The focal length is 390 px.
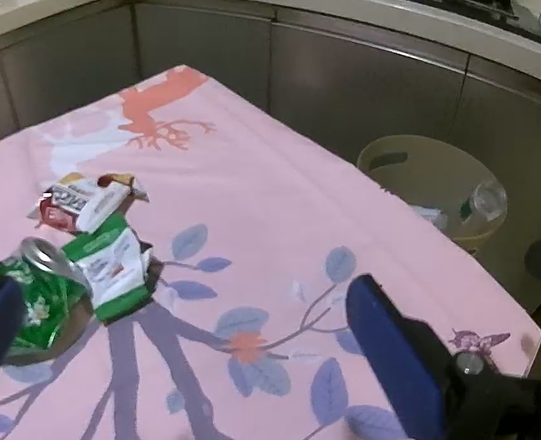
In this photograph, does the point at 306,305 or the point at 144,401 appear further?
the point at 306,305

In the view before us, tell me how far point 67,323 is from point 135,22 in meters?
0.816

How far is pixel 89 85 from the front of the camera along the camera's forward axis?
0.793m

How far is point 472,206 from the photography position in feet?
1.309

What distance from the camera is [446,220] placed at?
463 millimetres

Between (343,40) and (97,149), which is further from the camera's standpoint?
(343,40)

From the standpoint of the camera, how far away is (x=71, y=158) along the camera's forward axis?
1.328 feet

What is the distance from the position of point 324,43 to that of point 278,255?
1.582 ft

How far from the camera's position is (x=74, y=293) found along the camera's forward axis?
25.6cm

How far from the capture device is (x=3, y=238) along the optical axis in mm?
311

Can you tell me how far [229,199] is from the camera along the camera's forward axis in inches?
14.99

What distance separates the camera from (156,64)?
0.884 m

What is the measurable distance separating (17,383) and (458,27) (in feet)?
2.293

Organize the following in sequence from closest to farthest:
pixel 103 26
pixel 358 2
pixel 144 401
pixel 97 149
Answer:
pixel 144 401
pixel 97 149
pixel 358 2
pixel 103 26

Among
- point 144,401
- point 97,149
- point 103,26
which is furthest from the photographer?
point 103,26

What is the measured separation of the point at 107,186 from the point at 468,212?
0.385m

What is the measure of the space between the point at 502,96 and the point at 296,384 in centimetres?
56.3

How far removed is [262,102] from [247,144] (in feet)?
1.297

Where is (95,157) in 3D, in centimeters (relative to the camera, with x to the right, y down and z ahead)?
(-19.7, -7.0, 41.0)

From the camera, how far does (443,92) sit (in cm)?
60.7

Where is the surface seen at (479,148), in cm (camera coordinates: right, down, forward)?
(38.0, -11.2, 62.7)

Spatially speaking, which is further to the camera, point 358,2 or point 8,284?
point 358,2

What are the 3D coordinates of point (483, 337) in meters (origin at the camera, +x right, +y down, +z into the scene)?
(0.189, 0.104, 0.296)
